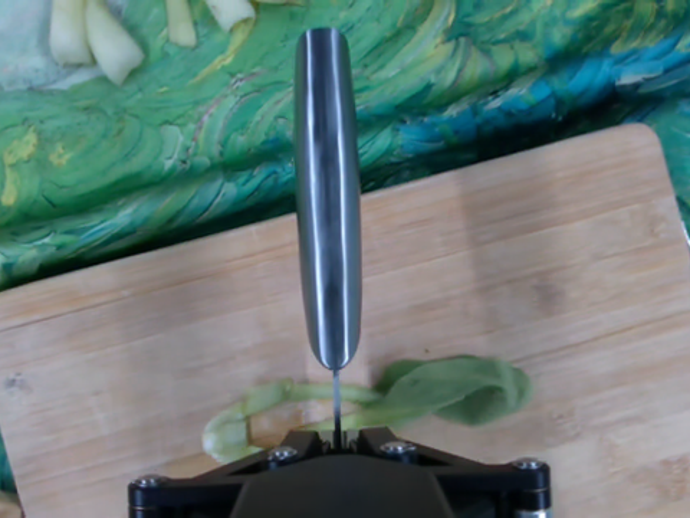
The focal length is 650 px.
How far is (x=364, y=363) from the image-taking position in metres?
0.302

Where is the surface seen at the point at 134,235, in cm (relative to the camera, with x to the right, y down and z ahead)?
(-9.7, -1.1, 30.0)

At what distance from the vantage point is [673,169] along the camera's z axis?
32.3cm

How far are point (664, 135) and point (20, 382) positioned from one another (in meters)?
0.331

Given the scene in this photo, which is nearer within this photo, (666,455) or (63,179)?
(666,455)

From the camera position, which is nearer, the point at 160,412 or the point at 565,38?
the point at 160,412

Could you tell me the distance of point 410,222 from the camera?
1.000 ft

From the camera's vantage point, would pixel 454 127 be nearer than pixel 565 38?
Yes

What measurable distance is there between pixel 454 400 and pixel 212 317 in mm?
117

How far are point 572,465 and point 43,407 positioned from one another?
24.7 cm

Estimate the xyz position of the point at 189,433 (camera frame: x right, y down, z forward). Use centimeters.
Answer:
(-7.2, 8.1, 30.1)

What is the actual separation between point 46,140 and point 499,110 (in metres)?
0.221

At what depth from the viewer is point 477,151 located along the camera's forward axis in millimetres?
312

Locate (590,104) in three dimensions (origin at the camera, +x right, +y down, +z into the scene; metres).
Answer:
(0.116, -0.073, 0.309)

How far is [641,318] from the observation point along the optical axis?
0.304 meters

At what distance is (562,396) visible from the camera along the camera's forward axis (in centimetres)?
30.3

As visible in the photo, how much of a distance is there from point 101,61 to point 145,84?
2.4 cm

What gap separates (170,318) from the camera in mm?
302

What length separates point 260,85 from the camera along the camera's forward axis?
326 millimetres

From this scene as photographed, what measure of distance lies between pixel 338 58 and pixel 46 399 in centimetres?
22.6

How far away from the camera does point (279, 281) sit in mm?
303
